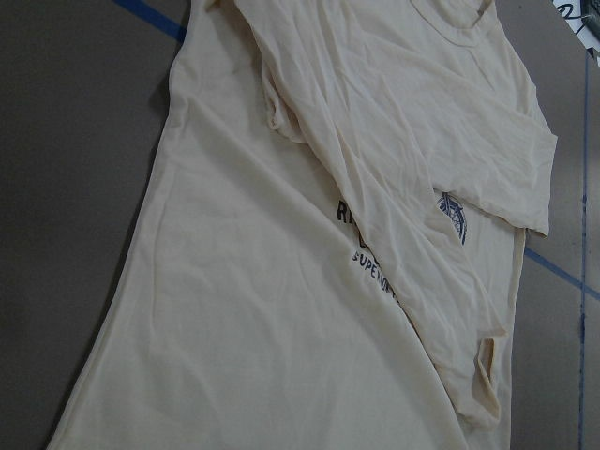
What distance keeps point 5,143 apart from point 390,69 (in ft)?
0.964

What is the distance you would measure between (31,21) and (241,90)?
4.60 inches

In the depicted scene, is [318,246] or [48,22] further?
[318,246]

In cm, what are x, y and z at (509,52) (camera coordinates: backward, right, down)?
(-52.1, 25.0, -20.9)

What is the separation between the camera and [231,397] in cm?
25.2

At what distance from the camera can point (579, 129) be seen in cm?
64.8

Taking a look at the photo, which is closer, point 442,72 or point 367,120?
point 367,120

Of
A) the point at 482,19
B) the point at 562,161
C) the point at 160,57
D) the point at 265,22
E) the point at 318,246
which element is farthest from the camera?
the point at 562,161

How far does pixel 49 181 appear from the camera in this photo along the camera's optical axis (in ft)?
0.681

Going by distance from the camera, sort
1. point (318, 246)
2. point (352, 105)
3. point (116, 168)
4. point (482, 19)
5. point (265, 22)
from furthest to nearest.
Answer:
point (482, 19), point (352, 105), point (318, 246), point (265, 22), point (116, 168)

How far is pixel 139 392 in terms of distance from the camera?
221mm

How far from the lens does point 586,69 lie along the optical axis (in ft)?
2.288

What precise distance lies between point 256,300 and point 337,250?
0.228ft

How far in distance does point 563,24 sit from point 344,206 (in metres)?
0.575

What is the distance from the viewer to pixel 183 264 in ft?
0.799

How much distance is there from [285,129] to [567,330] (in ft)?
1.546

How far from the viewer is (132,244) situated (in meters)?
0.228

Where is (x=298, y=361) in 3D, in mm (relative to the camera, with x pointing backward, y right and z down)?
(-284, -1, 87)

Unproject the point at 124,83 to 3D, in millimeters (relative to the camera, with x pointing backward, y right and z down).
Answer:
(-235, -95, -78)

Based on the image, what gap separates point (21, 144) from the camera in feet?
0.663

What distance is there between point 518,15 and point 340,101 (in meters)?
0.387

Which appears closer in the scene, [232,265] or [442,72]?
[232,265]

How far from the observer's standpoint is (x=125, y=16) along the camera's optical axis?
9.43 inches
